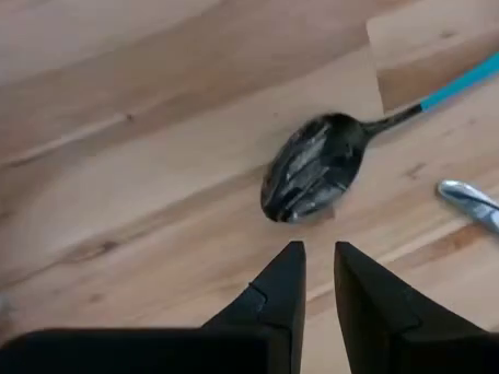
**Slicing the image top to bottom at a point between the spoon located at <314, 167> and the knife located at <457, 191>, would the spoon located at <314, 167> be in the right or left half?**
Left

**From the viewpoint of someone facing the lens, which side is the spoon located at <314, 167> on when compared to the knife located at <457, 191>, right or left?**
Right

